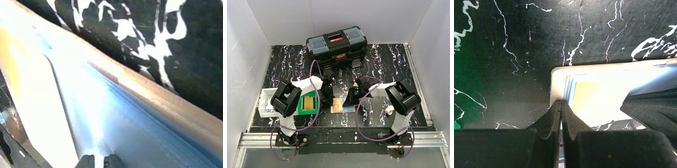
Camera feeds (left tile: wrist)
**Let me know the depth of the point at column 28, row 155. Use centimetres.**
34.5 centimetres

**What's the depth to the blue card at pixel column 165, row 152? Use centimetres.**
9.9 centimetres

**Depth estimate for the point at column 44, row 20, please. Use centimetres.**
12.0 centimetres

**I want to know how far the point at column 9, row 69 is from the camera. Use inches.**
6.7 inches

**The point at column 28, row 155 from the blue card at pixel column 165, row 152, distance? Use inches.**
10.6 inches

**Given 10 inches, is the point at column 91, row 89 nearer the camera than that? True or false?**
True

